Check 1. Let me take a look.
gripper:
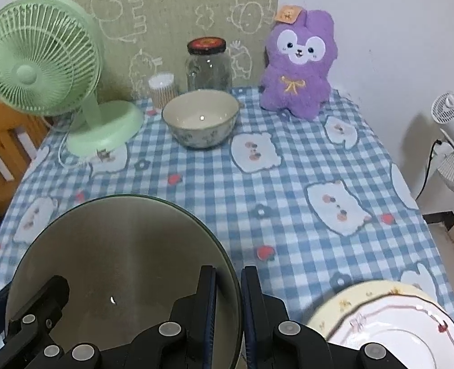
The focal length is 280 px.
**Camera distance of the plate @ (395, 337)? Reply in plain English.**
It's about 22.3 cm away.

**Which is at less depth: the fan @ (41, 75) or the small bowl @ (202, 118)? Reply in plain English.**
The fan is in front.

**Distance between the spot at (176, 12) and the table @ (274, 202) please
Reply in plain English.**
41.0 cm or so.

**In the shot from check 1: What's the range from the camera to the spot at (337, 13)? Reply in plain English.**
I'd estimate 47.8 cm.

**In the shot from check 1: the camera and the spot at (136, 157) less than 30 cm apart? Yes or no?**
No.

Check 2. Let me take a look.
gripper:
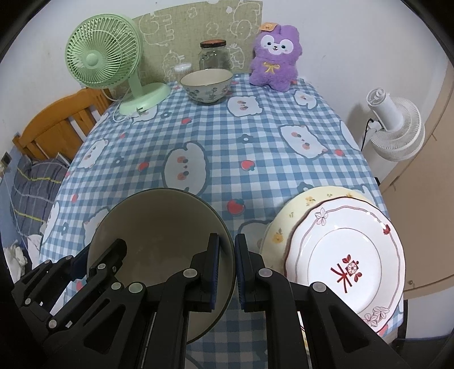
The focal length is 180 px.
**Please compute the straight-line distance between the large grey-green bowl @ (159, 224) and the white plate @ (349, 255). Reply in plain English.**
They're about 22.1 cm apart.

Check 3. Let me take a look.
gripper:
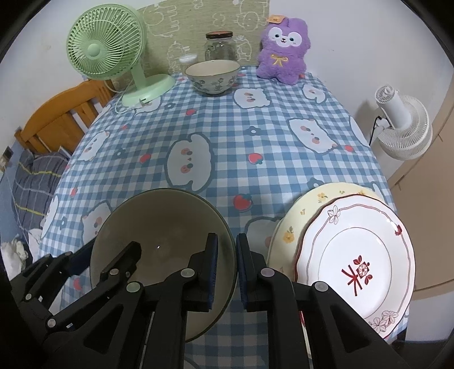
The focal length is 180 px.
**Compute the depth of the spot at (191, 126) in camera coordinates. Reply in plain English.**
Approximately 31.1 cm.

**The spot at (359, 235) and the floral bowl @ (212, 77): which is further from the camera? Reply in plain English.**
The floral bowl @ (212, 77) is the more distant one.

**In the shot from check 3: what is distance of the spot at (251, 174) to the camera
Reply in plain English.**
The spot at (251, 174) sits about 24.8 cm away.

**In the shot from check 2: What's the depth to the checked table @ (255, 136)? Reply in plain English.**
Depth: 31.5 cm.

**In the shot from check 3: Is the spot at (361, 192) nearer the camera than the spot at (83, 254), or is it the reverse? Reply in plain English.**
The spot at (83, 254) is the nearer one.

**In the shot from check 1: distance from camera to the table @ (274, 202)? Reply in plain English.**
Its depth is about 38.9 cm.

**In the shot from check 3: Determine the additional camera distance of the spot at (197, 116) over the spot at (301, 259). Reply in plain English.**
Close to 18.5 cm.

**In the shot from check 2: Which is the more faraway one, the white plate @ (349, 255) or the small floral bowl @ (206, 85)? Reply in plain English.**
The small floral bowl, I'd say.

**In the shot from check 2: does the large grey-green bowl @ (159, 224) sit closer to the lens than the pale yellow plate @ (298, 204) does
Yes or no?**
Yes.

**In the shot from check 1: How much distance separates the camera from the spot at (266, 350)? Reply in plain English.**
It's roughly 6.7 cm from the lens.

